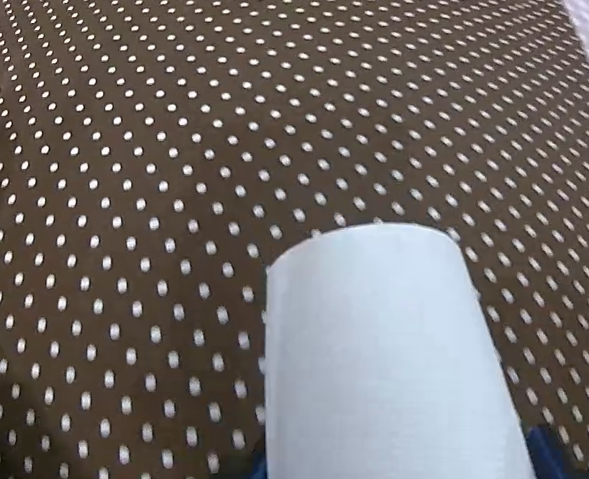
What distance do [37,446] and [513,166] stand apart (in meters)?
0.21

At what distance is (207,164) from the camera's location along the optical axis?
15.6cm

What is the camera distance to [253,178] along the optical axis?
15.4 cm

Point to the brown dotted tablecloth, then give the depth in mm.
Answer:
(258, 90), 174 mm

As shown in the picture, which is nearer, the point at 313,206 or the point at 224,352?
the point at 224,352

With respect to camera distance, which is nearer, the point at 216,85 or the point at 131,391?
the point at 131,391

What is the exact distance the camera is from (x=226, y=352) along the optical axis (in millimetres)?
127

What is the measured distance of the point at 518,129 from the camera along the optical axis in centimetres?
18.2

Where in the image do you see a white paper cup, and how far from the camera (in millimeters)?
(395,436), 76 millimeters

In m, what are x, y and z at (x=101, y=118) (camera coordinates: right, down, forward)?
(-0.080, -0.050, 0.163)

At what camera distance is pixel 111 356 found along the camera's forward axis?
125 mm

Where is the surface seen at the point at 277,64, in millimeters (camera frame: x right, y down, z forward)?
(-11, -76, 182)

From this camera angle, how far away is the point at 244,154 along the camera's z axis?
0.16 metres

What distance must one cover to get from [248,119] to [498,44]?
0.15m

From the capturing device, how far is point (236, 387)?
0.406 feet

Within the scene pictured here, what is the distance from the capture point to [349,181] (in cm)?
15.7

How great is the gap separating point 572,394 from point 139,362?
148 mm

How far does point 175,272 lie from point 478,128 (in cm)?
13.7

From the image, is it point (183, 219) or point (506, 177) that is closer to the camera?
point (183, 219)
